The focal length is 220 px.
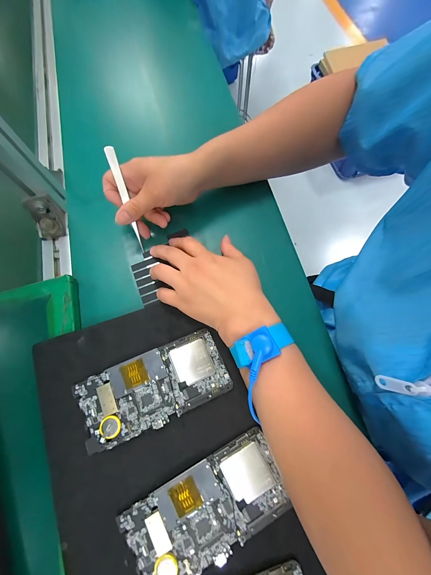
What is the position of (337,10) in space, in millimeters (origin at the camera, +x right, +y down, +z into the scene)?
(702, -1634, 1499)

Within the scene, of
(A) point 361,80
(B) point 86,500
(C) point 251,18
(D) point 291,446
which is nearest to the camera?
(D) point 291,446

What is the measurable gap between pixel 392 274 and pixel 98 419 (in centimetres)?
31.2

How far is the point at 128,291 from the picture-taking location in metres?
0.285

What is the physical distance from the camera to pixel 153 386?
0.748 feet

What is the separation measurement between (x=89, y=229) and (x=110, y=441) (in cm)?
27.8

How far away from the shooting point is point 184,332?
0.255 metres

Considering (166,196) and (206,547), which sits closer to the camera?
(206,547)

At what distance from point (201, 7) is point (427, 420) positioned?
1.034 metres

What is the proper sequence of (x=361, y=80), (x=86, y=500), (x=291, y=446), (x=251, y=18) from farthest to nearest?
(x=251, y=18) > (x=361, y=80) > (x=86, y=500) > (x=291, y=446)

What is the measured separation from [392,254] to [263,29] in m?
0.974

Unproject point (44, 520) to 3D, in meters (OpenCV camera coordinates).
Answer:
(-0.161, 0.219, 0.184)

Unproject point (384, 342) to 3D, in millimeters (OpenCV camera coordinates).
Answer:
(140, 48, 197)

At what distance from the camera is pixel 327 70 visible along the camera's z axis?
116.4cm

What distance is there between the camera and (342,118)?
0.301m

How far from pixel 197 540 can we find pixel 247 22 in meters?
1.189

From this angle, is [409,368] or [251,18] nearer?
[409,368]

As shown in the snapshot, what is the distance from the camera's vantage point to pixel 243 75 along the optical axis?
1.059 metres

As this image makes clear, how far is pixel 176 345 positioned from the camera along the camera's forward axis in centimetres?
24.5

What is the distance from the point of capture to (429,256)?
0.193 metres

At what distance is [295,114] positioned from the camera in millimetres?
294

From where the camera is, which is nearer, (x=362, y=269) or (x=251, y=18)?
(x=362, y=269)

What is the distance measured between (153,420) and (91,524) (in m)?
0.101
